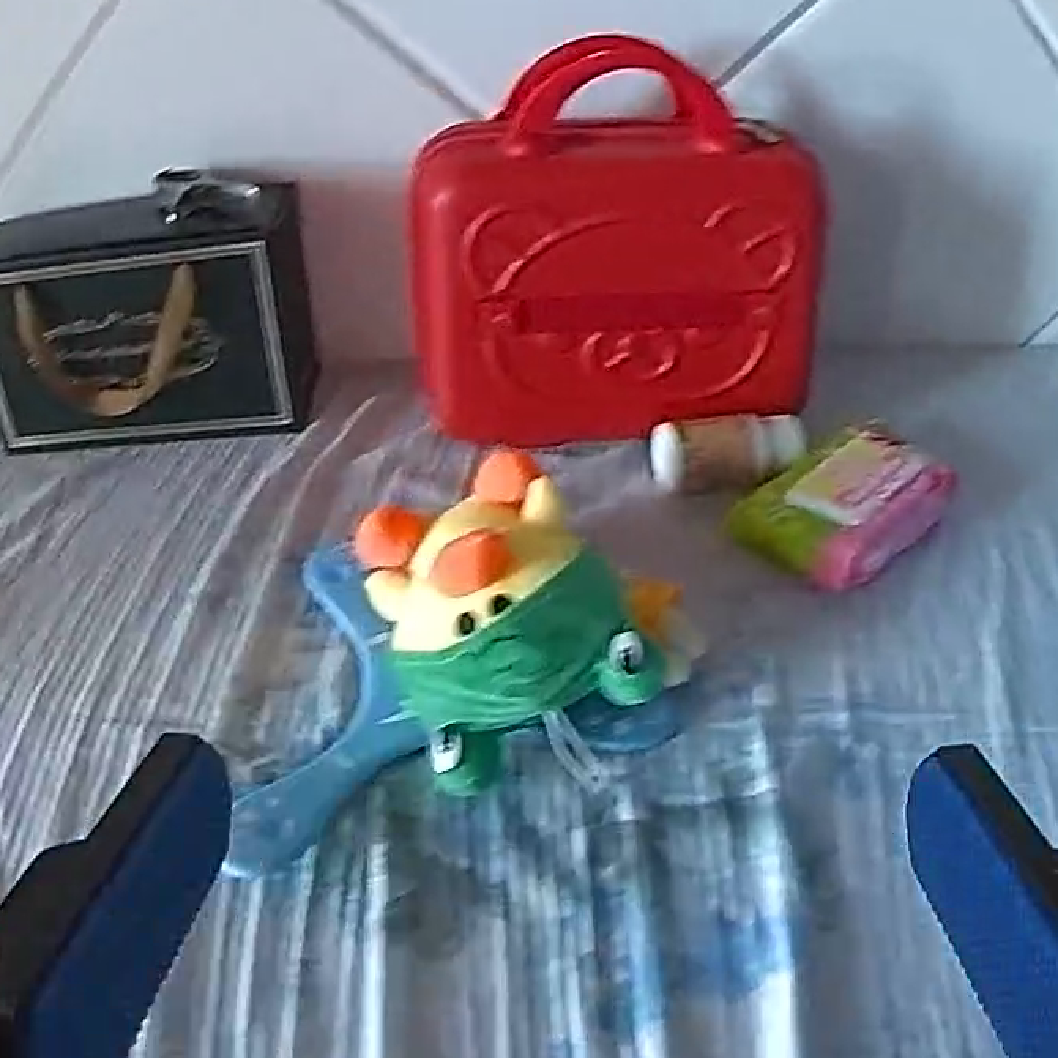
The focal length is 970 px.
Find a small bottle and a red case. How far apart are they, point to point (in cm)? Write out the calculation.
Small bottle: at (724, 448), depth ~ 65.6 cm
Red case: at (610, 276), depth ~ 62.8 cm
Difference in the image plane ~ 13.7 cm
Depth difference = 65.6 - 62.8 = 2.8 cm
Distance = sqrt(difference in the image plane**2 + depth difference**2) = sqrt(13.7**2 + 2.8**2) = 14.0 cm
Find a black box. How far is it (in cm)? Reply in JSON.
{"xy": [68, 298], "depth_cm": 65.3}
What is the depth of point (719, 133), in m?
0.61
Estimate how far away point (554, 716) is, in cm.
46.0
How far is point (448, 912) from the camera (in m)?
0.42
